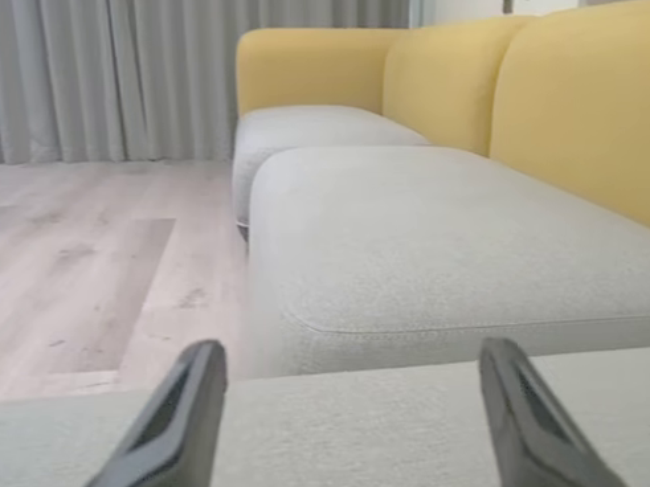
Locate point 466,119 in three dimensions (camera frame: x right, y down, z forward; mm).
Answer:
(376, -326, 1741)

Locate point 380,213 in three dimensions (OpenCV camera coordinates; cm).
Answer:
(7.5, -3.9, 87.4)

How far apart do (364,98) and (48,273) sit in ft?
4.94

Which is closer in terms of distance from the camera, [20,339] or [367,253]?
[367,253]

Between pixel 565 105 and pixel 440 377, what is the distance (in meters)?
0.98

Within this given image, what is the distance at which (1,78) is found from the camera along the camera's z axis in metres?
3.40

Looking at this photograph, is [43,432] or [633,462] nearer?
[633,462]

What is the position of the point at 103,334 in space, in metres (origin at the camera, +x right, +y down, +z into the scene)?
(-0.472, 0.195, 1.387)

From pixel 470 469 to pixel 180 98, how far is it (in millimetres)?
3462

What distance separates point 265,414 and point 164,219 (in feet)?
6.75

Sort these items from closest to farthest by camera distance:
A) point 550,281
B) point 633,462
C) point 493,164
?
point 633,462 < point 550,281 < point 493,164

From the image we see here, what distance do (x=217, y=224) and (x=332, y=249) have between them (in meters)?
1.57

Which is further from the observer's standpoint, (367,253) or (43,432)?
(367,253)

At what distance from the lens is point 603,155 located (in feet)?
3.62

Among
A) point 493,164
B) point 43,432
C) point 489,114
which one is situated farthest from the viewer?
point 489,114

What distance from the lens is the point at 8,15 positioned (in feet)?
10.96

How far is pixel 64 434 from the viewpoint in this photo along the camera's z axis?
35.2cm

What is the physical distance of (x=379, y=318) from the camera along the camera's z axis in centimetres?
60.2

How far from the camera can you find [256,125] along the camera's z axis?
2.19 metres

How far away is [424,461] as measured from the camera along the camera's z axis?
30.7cm

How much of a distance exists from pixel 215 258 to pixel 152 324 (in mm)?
491

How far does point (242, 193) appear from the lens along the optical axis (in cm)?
183.5

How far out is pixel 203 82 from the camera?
3539 mm
